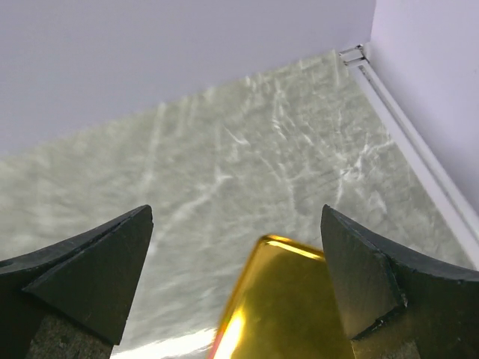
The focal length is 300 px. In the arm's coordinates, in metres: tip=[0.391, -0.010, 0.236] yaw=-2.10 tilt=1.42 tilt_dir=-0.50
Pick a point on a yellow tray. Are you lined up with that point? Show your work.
Yellow tray: pixel (281, 314)
Spot straight below the gripper: (283, 292)
Offset right in the picture ~ -0.003 m
Offset up in the picture ~ -0.023 m
Picture right, in the arm's axes = (cos(yaw), sin(yaw)) = (cos(-2.10), sin(-2.10)) = (-0.505, -0.863)
Picture up, in the arm's axes = (-sin(yaw), cos(yaw)) = (0.863, -0.505)
Move = offset right * picture right + offset up * picture up = -0.003 * (-0.505, -0.863) + (-0.023) * (0.863, -0.505) = (-0.018, 0.014) m
New position = tip + move = (0.391, -0.010) + (-0.018, 0.014) = (0.373, 0.004) m
Length of the move = sqrt((-0.018)**2 + 0.014**2) = 0.023 m
Lined up (within 0.02 m)? 0.023 >= 0.02, so no
